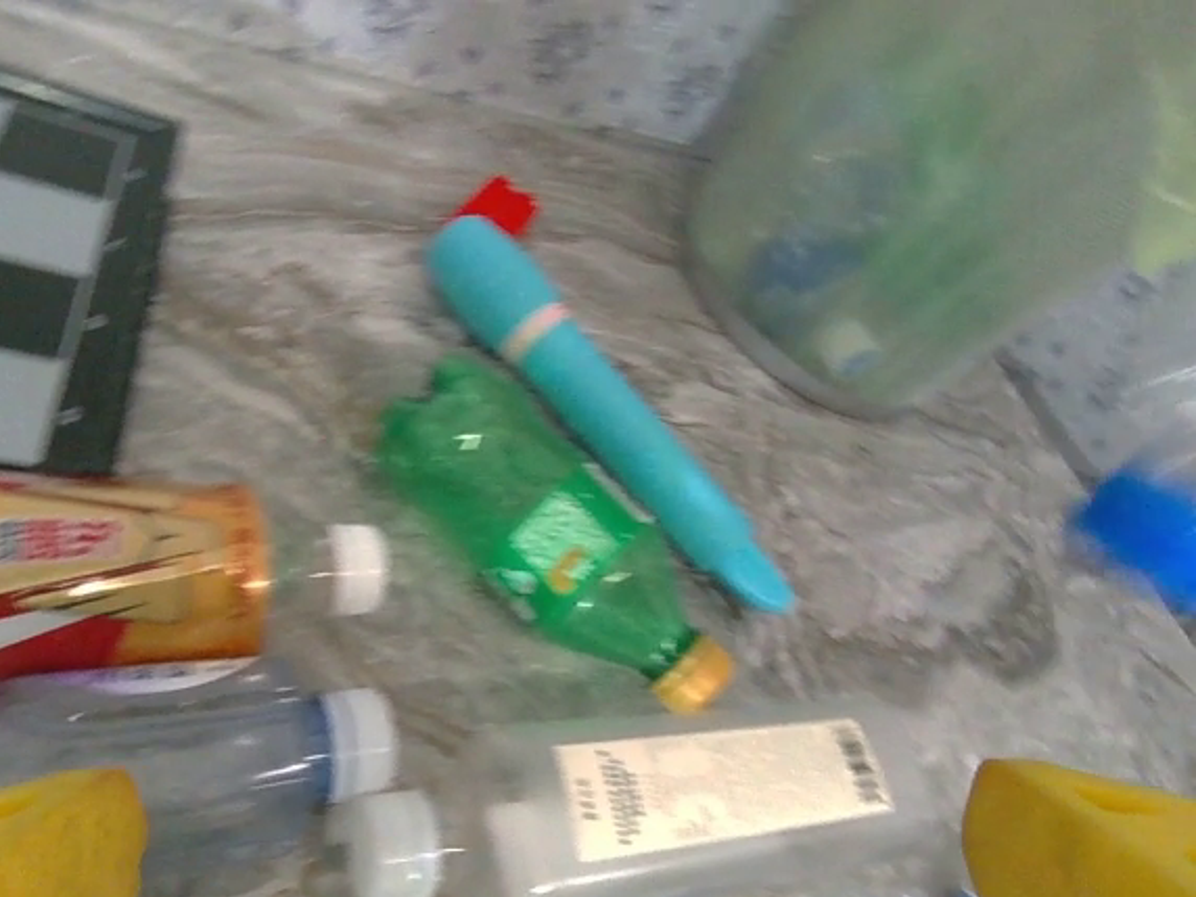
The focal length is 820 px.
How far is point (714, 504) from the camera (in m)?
0.368
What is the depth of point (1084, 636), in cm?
49.6
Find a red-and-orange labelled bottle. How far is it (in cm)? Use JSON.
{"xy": [5, 576], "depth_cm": 20.0}
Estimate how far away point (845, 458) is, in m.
0.490
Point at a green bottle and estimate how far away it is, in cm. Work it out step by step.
Location: (542, 523)
Edge pixels: (505, 597), (617, 488)
Apparent span = √((617 - 505)² + (597 - 488)²) = 156 px
Real span ≈ 5.7 cm
Distance from the camera = focal length · real span / apparent span = 820 · 5.7 / 156 = 30.0 cm
